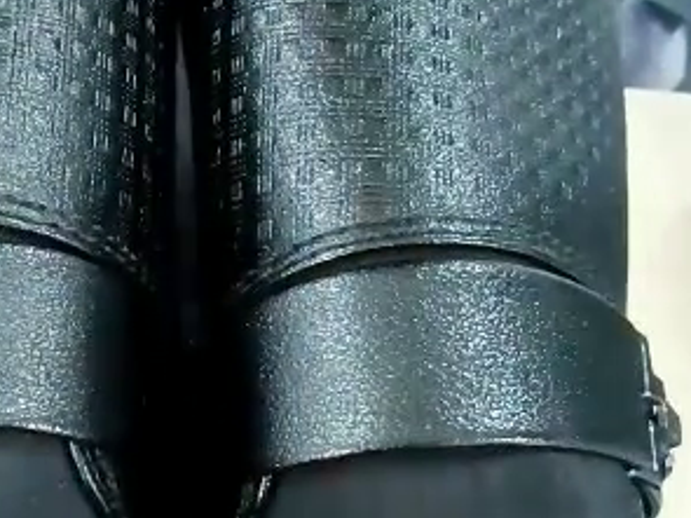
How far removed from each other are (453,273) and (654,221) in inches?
11.19

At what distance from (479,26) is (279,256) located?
0.042 m

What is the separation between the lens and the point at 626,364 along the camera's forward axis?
0.363ft

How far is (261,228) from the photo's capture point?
109 mm

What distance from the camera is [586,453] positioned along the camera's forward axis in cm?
10.2

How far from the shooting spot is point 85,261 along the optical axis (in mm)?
99

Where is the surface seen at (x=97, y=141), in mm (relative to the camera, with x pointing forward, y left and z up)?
(104, 31, 15)

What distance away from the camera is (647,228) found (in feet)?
1.170

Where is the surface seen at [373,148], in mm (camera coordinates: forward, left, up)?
(107, -4, 14)

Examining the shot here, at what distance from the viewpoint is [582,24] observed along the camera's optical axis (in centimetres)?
12.2

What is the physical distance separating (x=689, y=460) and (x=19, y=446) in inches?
12.22

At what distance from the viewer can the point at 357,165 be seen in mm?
106

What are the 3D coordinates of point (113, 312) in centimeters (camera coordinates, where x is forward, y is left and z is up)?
(10.1, 2.8, -0.6)

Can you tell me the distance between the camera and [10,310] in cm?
9.1

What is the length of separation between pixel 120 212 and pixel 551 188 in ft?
0.188

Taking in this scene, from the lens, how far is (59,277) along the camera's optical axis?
0.096m

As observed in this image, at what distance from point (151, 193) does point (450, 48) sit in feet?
0.147

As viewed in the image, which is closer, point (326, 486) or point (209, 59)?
point (326, 486)

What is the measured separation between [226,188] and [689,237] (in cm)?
30.0
